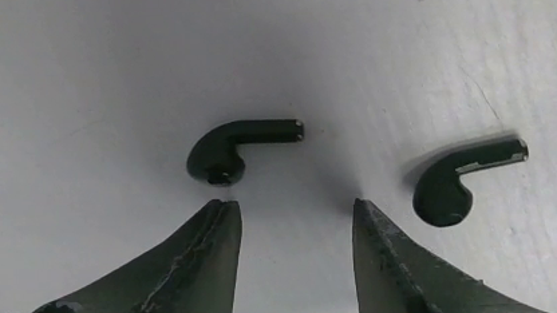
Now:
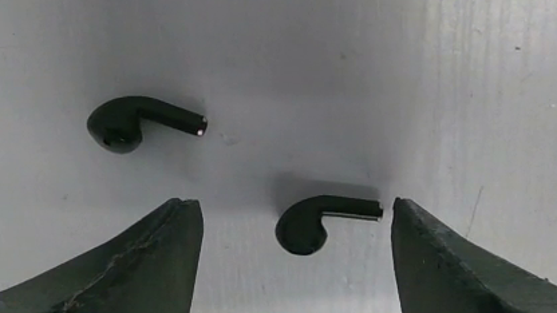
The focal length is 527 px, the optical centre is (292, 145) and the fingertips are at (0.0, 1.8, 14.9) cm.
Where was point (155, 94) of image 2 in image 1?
[242, 115]
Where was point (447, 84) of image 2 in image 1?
out of view
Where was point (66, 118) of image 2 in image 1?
[164, 168]
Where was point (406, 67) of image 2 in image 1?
out of view
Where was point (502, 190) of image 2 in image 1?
out of view
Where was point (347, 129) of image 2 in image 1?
[452, 75]
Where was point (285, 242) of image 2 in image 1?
[428, 217]
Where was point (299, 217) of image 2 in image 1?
[435, 185]
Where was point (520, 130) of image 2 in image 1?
out of view
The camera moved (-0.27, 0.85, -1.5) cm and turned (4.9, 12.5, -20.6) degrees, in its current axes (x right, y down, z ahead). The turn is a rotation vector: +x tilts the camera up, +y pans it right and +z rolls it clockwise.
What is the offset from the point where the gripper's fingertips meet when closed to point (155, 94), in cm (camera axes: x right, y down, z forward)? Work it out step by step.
In image 1: (242, 115)
Lens distortion: small
With the camera's turn undone = (242, 115) rotated by (-4.9, -12.5, 20.6) degrees = (131, 122)
Shift in y = 122 − 94 = 28 px
Pixels from centre = 122 − 145 = -23 px
Depth = (focal length × move down − pixels from centre × move ahead) / shift = (527 × 0.85 − (-23) × (-1.5)) / 28 = (447.95 − 34.5) / 28 = 413.45 / 28 = 14.8 cm
Right of the camera = (x − centre x) × depth / focal length = (155 − 292) × 14.8 / 527 = -3.8 cm
Down from the camera = (y − centre y) × depth / focal length = (94 − 145) × 14.8 / 527 = -1.4 cm
From the fingertips = (right, down, depth) − fingertips = (-3.8, -1.4, 14.8) − (0.0, 1.8, 14.9) = (-3.8, -3.2, -0.1) cm
Between the fingers? no
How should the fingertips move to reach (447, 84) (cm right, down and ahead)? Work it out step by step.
In image 1: out of view, so can't triangulate
Estimated depth ≈ 14.6 cm
Right of the camera = (x − centre x) × depth / focal length = (447 − 292) × 14.6 / 527 = 4.3 cm
Down from the camera = (y − centre y) × depth / focal length = (84 − 145) × 14.6 / 527 = -1.7 cm
From the fingertips = (right, down, depth) − fingertips = (4.3, -1.7, 14.6) − (0.0, 1.8, 14.9) = (4.3, -3.5, -0.3) cm
Between the fingers? no
